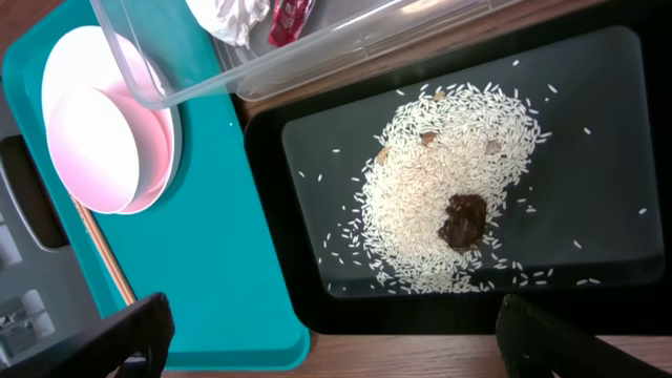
Horizontally speaking, is the pink bowl @ (106, 137) right of the tool tip? (yes/no)

no

How far is it, along the gripper's heading, from the fingertips to the pink bowl @ (106, 137)?

Along the tool axis, the pink bowl @ (106, 137) sits beyond the tool tip by 10.2 in.

